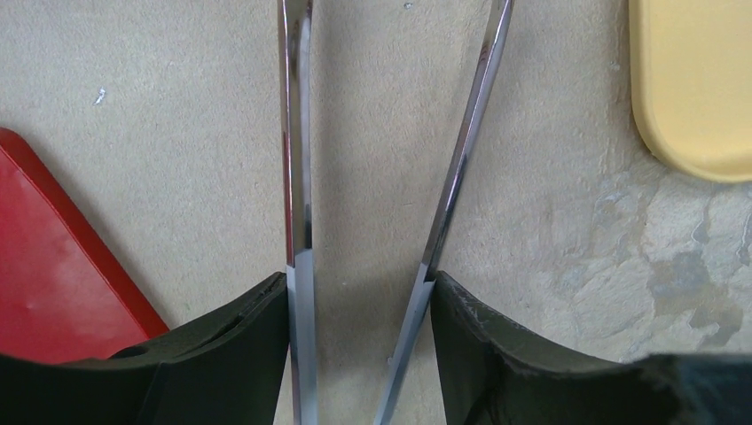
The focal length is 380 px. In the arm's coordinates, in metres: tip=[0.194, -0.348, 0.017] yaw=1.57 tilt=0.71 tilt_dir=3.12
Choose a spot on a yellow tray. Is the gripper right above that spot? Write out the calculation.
Yellow tray: at (690, 34)
Spot straight below the gripper: (362, 276)
Error right in the picture ≈ 0.120 m
Error up in the picture ≈ 0.092 m
Picture right, in the arm's axes = (cos(yaw), sin(yaw)) = (cos(1.57), sin(1.57)) = (0.001, 1.000)
Picture up, in the arm's axes = (-sin(yaw), cos(yaw)) = (-1.000, 0.001)
Move = error right · picture right + error up · picture up = 0.120 · (0.001, 1.000) + 0.092 · (-1.000, 0.001) = (-0.092, 0.120) m
Goal = tip + move = (0.194, -0.348) + (-0.092, 0.120) = (0.102, -0.228) m
Length of the move = √((-0.092)² + 0.120²) = 0.151 m
Lined up (within 0.02 m)? 0.151 ≥ 0.02, so no
